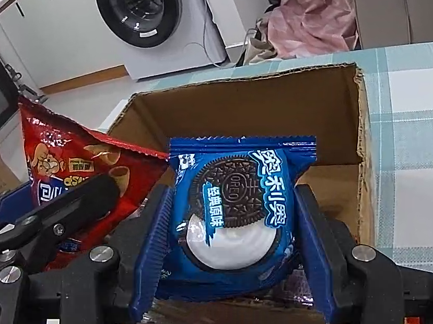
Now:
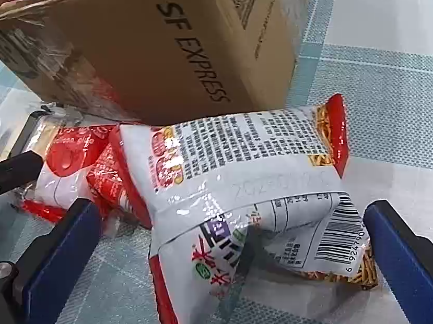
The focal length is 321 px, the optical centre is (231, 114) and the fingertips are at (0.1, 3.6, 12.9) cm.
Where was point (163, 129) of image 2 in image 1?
out of view
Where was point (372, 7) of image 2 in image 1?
[428, 197]
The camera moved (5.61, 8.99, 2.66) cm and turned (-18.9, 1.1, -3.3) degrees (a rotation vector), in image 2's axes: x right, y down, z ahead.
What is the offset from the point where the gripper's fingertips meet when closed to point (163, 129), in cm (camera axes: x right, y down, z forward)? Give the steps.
Same point in image 1: out of view, so can't triangulate
Depth ≈ 12.8 cm
Right of the camera = (x − centre x) × depth ÷ focal length = (163 − 231) × 12.8 ÷ 321 = -2.7 cm
Down from the camera = (y − centre y) × depth ÷ focal length = (129 − 114) × 12.8 ÷ 321 = 0.6 cm
Offset = (right, down, depth) − fingertips = (-2.7, 0.6, 12.8) − (0.1, 3.6, 12.9) = (-2.8, -3.0, -0.1) cm
Between the fingers? no
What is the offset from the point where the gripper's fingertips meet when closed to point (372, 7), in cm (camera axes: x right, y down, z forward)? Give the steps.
Same point in image 1: (428, 197)
Lens distortion: too large to triangulate
Depth ≈ 23.1 cm
Right of the camera ≈ 11.4 cm
Down from the camera ≈ -8.7 cm
Offset = (right, down, depth) − fingertips = (11.4, -8.7, 23.1) − (0.1, 3.6, 12.9) = (11.3, -12.3, 10.2) cm
Between the fingers? no
